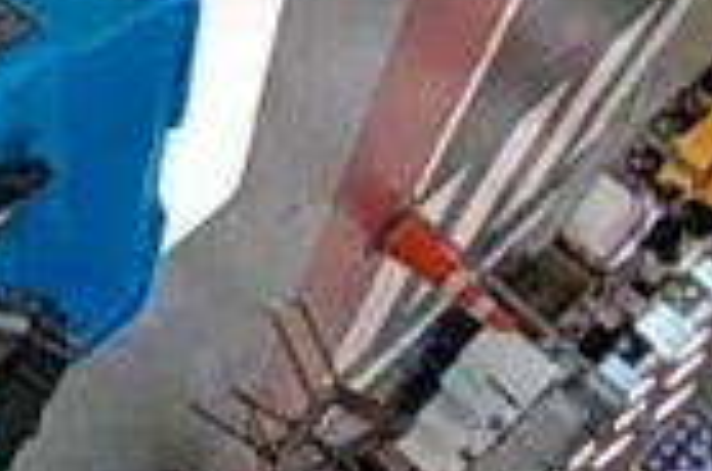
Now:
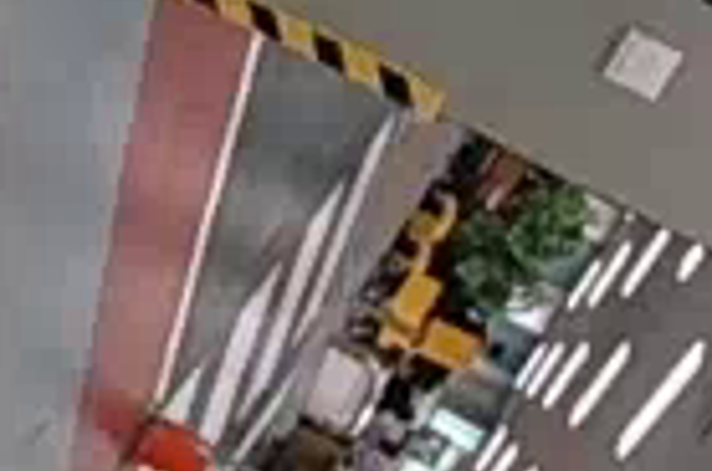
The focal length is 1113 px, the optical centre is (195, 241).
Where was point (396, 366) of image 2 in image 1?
[671, 205]
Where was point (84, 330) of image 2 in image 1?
[355, 114]
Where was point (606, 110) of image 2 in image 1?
out of view
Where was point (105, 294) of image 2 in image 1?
[383, 81]
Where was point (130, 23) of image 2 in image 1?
out of view
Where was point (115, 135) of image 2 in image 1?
out of view
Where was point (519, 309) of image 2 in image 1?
out of view
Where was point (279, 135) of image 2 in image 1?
out of view
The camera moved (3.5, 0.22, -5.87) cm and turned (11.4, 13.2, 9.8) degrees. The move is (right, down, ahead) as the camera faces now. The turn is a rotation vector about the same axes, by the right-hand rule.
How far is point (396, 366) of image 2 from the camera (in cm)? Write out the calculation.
In image 1: (671, 205)
Lens distortion: small
With the camera's turn undone = (671, 205) rotated by (-11.4, -13.2, -9.8) degrees = (399, 368)
Shift in x = 399 - 396 = 3 px, too small to triangulate
Estimated depth ≈ 1083.6 cm
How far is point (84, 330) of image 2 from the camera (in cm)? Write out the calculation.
In image 1: (355, 114)
Lens distortion: small
With the camera's turn undone = (355, 114) rotated by (-11.4, -13.2, -9.8) degrees = (93, 333)
Shift in x = 93 - 84 = 9 px, too small to triangulate
Estimated depth ≈ 389.6 cm
